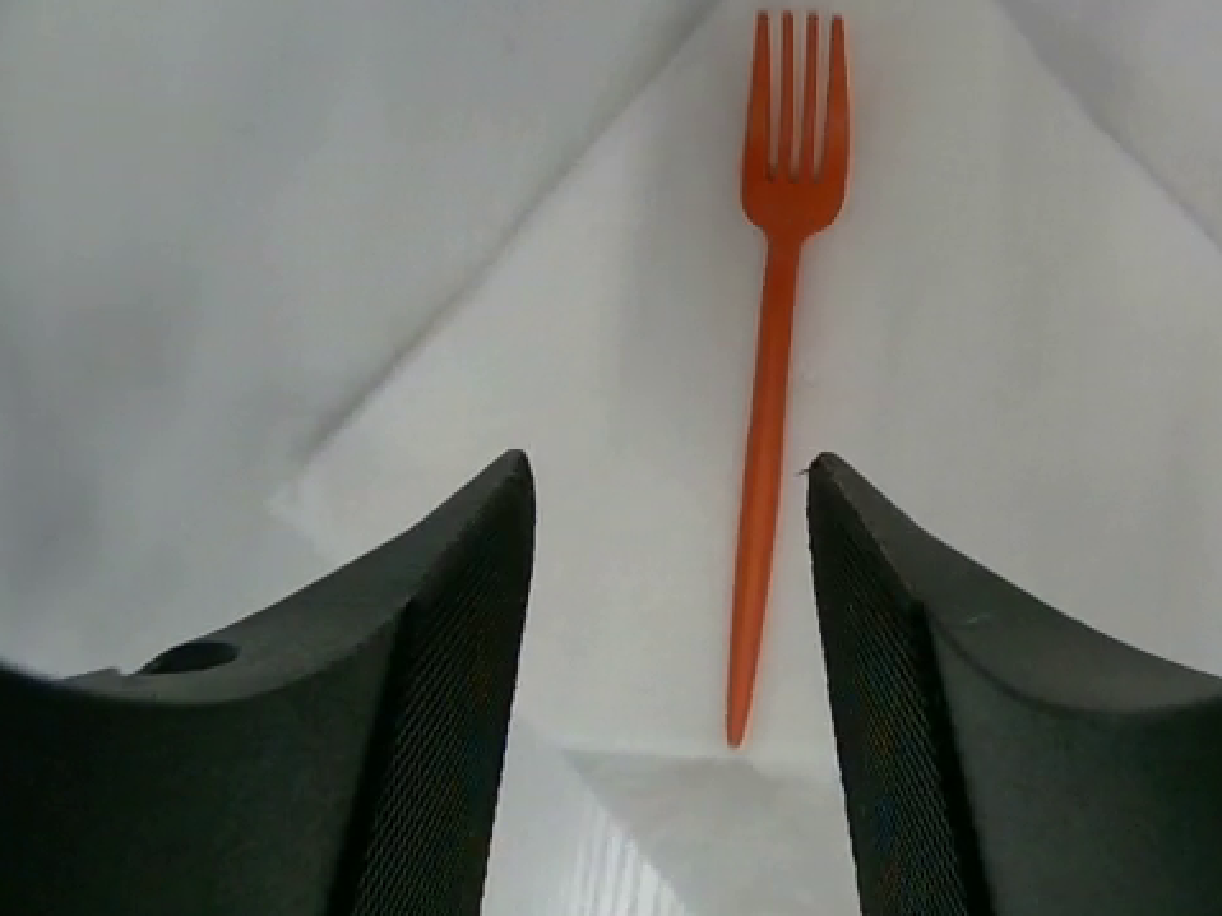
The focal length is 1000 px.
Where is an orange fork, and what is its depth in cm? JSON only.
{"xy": [771, 376], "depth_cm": 24.1}
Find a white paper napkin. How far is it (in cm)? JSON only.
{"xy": [1054, 376], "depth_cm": 23.2}
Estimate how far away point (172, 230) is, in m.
0.260
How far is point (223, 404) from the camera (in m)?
0.269
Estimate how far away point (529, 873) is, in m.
0.287
